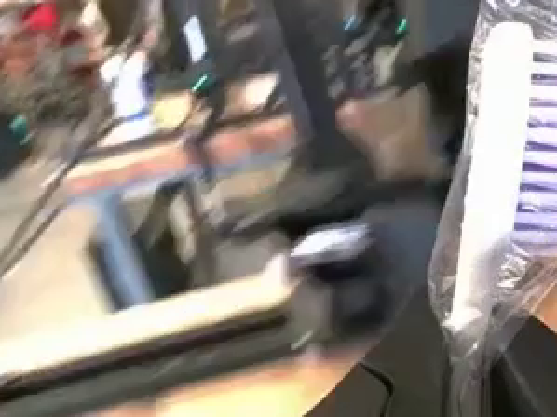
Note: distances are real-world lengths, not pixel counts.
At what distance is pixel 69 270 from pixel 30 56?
2.390 meters

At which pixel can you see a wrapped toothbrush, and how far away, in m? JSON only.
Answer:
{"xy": [531, 123], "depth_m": 0.082}

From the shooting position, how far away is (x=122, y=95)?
177.4cm

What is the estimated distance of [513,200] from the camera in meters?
0.082

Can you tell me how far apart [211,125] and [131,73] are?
0.335m

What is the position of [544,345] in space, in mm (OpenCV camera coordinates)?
(35, 18, 75)

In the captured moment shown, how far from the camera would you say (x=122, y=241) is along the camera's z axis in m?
1.599

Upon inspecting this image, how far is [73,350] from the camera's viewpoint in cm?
64.3

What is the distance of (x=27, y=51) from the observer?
5039 millimetres

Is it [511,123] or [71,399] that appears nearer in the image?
[511,123]

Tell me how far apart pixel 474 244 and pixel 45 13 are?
17.767ft

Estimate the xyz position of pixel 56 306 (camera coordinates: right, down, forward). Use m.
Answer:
(-0.977, 0.445, 2.953)

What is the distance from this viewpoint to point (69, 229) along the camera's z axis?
4.000 meters

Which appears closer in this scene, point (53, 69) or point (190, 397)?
point (190, 397)

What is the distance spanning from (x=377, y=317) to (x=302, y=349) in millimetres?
73

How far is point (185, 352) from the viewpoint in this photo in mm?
581

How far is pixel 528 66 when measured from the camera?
0.272 feet
